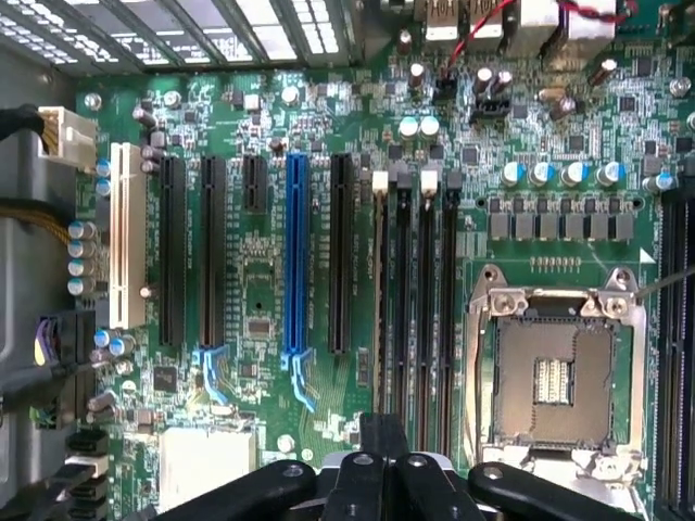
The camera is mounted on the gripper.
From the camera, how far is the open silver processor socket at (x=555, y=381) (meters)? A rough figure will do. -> Depth: 0.19 meters.
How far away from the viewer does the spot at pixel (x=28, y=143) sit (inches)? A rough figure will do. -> It's 8 inches away.
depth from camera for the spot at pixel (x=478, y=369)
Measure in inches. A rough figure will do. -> The spot at pixel (x=478, y=369) sits about 8 inches away.
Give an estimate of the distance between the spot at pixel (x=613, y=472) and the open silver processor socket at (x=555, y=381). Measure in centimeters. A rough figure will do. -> ~4 centimeters
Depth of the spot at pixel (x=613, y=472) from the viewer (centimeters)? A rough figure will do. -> The spot at pixel (x=613, y=472) sits about 18 centimeters away.
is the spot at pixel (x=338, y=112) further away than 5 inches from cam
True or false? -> True.
